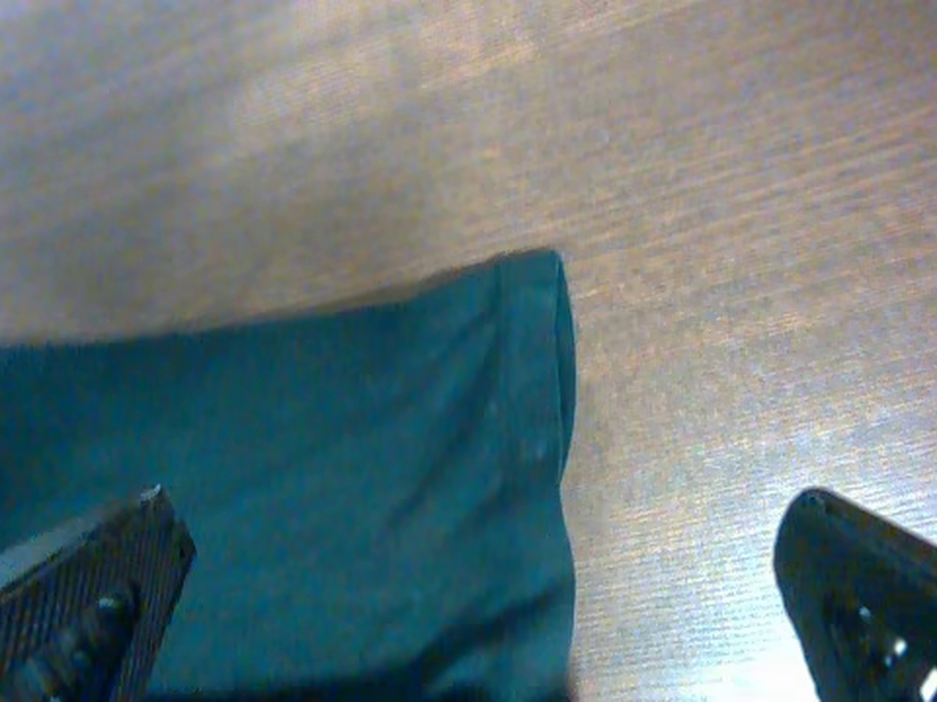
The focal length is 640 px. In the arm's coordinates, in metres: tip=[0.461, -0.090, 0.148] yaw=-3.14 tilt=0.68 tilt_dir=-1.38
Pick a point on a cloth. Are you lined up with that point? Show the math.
Cloth: at (348, 437)
Where the gripper would land, going straight down: (541, 532)
Error right in the picture ~ -0.079 m
Error up in the picture ~ 0.036 m
Picture right, in the arm's axes = (cos(yaw), sin(yaw)) = (cos(-3.14), sin(-3.14)) = (-1.000, -0.002)
Picture up, in the arm's axes = (-sin(yaw), cos(yaw)) = (0.002, -1.000)
Move = error right * picture right + error up * picture up = -0.079 * (-1.000, -0.002) + 0.036 * (0.002, -1.000) = (0.079, -0.036) m
Goal = tip + move = (0.461, -0.090) + (0.079, -0.036) = (0.540, -0.126) m
Length of the move = sqrt(0.079**2 + (-0.036)**2) = 0.087 m
Lined up (within 0.02 m)? 0.087 >= 0.02, so no
